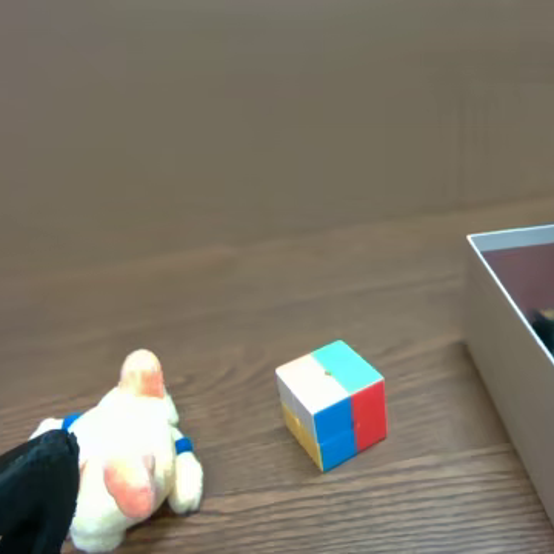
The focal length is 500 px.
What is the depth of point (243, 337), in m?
0.43
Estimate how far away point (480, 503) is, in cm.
26.8
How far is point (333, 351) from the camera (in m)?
0.32
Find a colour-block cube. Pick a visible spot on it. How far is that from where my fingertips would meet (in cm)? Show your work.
Where the fingertips would meet: pixel (319, 455), depth ≈ 9.5 cm
Colour-block cube: pixel (331, 385), depth ≈ 29.1 cm
Ahead = object depth − fingertip depth = 29.1 − 9.5 = 19.6 cm
Right of the fingertips ≈ 0.5 cm
Down from the fingertips ≈ 2.9 cm
Distance = √(ahead² + right² + down²) = √(19.6² + 0.5² + 2.9²) = 19.8 cm
